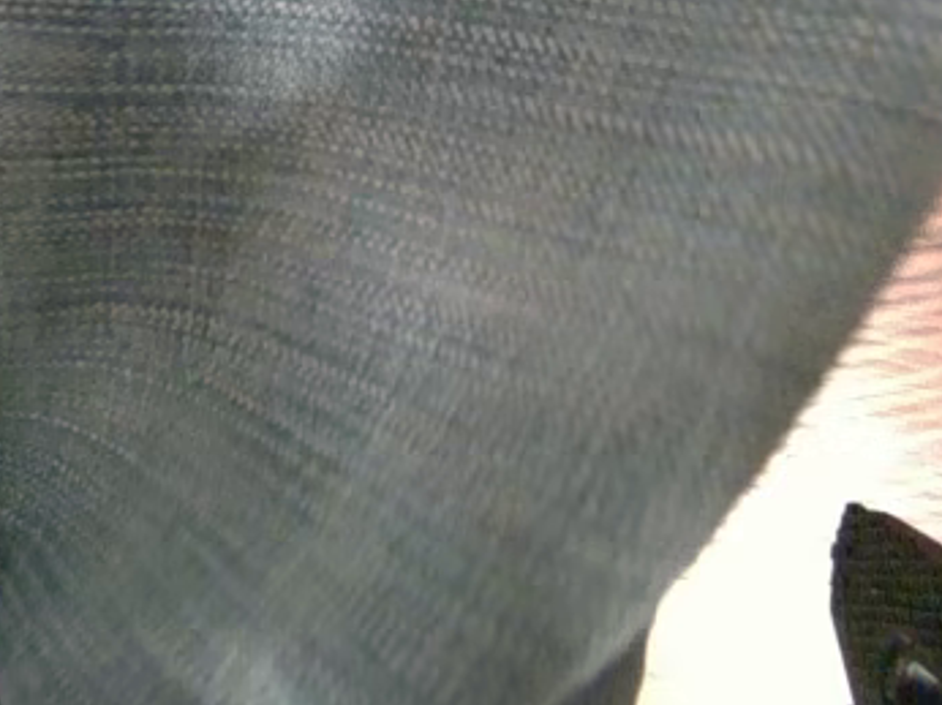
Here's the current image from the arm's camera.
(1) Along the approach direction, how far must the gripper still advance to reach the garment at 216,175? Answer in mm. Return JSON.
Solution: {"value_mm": 17}
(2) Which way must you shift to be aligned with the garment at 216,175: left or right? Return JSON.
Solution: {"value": "left"}
